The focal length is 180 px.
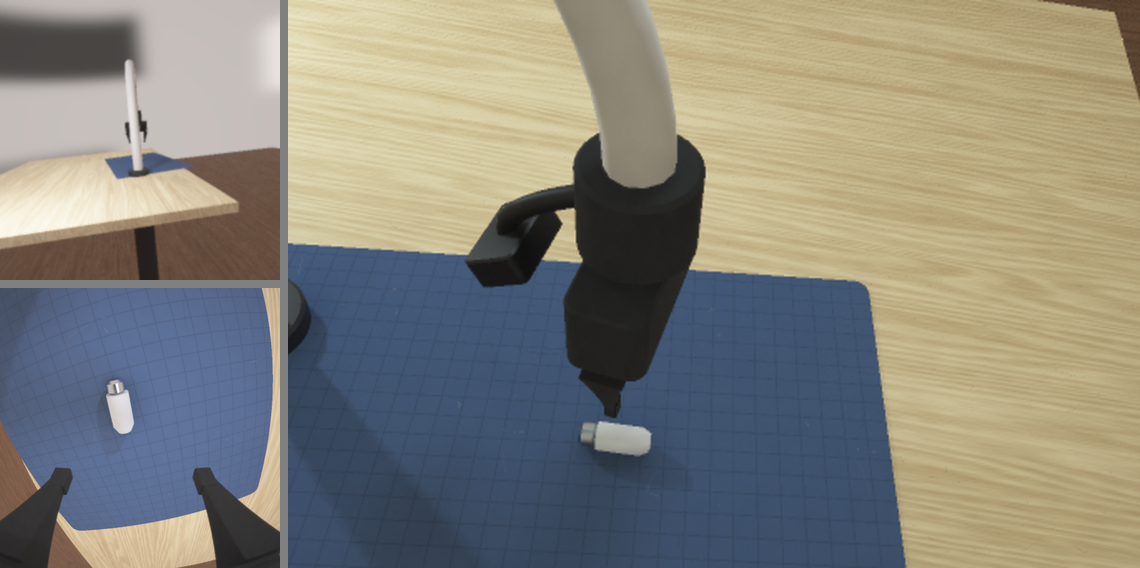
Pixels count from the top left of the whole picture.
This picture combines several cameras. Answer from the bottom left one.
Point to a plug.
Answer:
(119, 405)

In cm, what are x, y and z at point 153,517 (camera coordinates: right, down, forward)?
(2.3, 14.8, 28.1)

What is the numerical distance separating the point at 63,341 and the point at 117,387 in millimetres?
72

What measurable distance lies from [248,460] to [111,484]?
0.667 ft

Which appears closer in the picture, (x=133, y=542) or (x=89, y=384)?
(x=89, y=384)

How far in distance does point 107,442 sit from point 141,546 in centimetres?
26.8

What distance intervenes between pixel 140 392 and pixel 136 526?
0.782ft

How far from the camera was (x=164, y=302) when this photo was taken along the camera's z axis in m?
0.14

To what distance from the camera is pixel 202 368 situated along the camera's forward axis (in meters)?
0.18

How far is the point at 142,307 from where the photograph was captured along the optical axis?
0.15 meters

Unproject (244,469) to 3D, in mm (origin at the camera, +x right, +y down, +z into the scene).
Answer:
(161, 63, 246)

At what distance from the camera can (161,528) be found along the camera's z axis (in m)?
0.30

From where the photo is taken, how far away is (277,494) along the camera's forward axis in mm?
297

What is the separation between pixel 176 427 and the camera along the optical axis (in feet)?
0.67

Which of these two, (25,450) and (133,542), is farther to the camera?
(133,542)

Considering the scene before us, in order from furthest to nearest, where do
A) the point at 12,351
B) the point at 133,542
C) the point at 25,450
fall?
the point at 133,542 → the point at 25,450 → the point at 12,351

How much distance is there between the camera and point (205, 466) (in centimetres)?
23.6

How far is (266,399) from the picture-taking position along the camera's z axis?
0.20m
